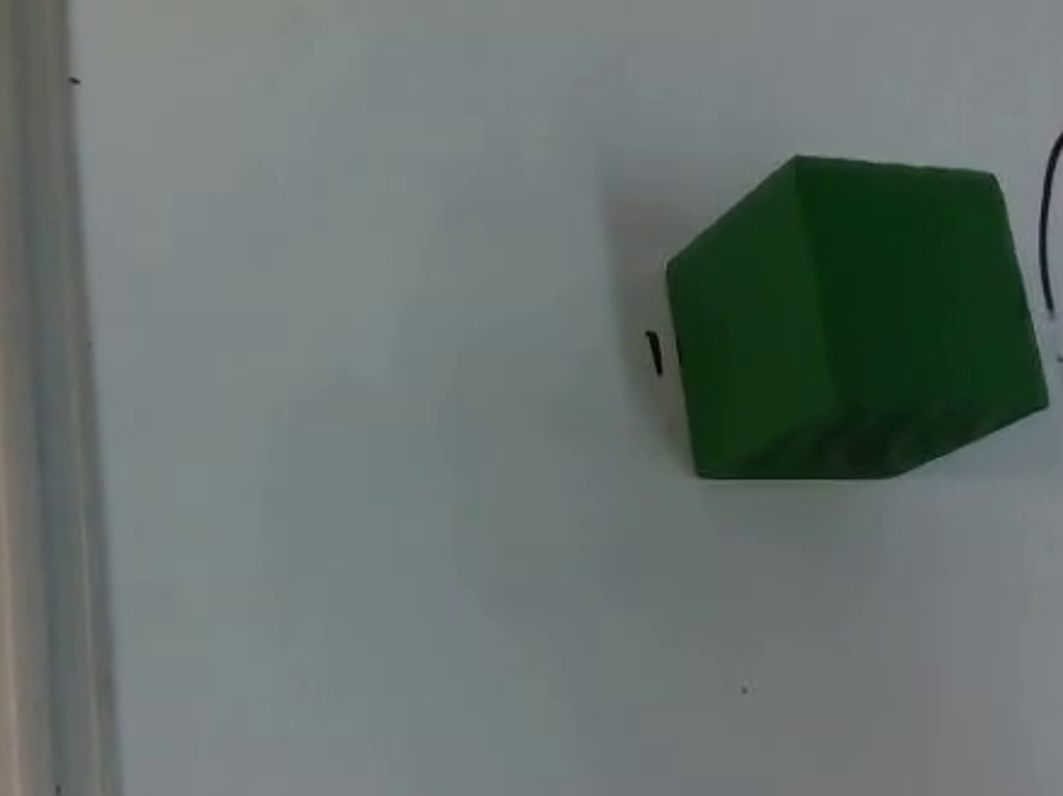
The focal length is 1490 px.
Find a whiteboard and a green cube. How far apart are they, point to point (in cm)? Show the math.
Whiteboard: at (543, 746), depth ≈ 29.3 cm
Green cube: at (852, 322), depth ≈ 27.4 cm
Gap across the image ≈ 9.7 cm
Depth gap = 29.3 - 27.4 = 1.9 cm
Straight-line distance = √(gap across the image² + depth gap²) = √(9.7² + 1.9²) = 9.9 cm
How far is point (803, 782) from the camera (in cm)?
30.9
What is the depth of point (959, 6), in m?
0.391
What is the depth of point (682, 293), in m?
0.324
